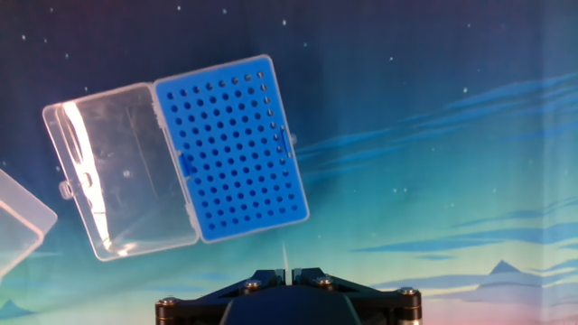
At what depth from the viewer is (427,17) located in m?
0.305

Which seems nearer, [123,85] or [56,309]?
[123,85]

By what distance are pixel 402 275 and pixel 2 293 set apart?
0.343 m

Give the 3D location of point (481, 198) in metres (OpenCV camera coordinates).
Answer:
(0.157, 0.025, 0.339)

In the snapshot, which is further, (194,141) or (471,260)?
(471,260)

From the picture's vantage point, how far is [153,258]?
0.343 meters

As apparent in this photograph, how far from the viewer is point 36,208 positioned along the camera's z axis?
31.8cm

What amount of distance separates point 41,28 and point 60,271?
194mm

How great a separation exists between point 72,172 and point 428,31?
0.295 m

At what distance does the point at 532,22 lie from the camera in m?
0.307

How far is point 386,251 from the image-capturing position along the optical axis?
34.9 centimetres

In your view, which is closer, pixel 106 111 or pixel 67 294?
pixel 106 111

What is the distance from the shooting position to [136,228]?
33.3 cm

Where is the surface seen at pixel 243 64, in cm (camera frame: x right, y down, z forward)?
(-3.3, -7.0, 27.4)

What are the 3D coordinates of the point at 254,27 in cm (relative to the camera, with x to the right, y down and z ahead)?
(-2.8, -10.4, 30.3)

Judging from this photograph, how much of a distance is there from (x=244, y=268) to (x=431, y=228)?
0.162 meters

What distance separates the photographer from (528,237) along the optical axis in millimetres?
349

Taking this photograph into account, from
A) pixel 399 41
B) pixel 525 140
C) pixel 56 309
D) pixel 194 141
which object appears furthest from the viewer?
pixel 56 309

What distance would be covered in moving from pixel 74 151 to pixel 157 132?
0.068 metres

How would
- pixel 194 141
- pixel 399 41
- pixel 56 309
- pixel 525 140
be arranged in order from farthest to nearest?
pixel 56 309
pixel 525 140
pixel 399 41
pixel 194 141

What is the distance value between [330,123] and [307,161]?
0.035 m

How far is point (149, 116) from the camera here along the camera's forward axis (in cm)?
30.8

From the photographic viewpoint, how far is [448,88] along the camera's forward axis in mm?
318
